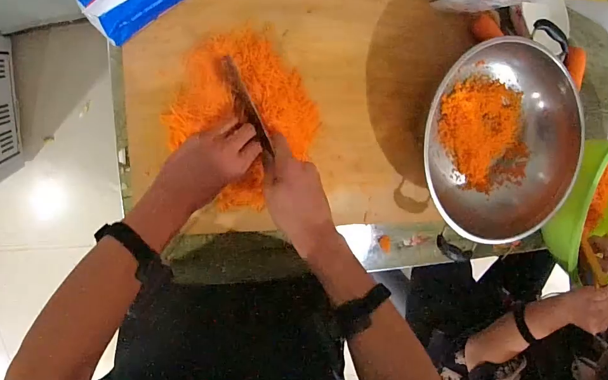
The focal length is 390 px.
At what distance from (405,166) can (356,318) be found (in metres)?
0.341

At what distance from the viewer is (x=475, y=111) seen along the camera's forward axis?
654 mm

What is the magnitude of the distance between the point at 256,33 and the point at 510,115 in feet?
1.649

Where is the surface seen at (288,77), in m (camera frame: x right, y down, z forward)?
(-0.018, -0.167, 0.566)

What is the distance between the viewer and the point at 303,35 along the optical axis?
559 millimetres

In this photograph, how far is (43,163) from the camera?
113.8 cm

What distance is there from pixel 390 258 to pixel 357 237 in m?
0.092

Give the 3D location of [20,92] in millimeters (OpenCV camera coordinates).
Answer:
(-939, -368, 1046)

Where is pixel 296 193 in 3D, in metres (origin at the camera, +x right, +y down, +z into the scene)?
(-0.009, 0.004, 0.478)

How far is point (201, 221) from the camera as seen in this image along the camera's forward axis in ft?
1.957

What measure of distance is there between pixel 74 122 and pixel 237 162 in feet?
3.306

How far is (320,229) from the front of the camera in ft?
1.544

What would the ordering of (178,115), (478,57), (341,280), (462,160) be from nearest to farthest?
(341,280)
(178,115)
(478,57)
(462,160)

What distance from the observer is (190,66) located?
1.688 feet

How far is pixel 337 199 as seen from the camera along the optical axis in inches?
26.31

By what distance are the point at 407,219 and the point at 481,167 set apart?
0.181 metres

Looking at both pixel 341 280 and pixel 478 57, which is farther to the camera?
pixel 478 57

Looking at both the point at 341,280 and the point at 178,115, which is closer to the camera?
the point at 341,280

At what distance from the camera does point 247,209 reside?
61.6 cm

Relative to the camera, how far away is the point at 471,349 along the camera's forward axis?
2.628ft

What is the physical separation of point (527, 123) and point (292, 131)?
48.9cm

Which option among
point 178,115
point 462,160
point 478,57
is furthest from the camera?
point 462,160
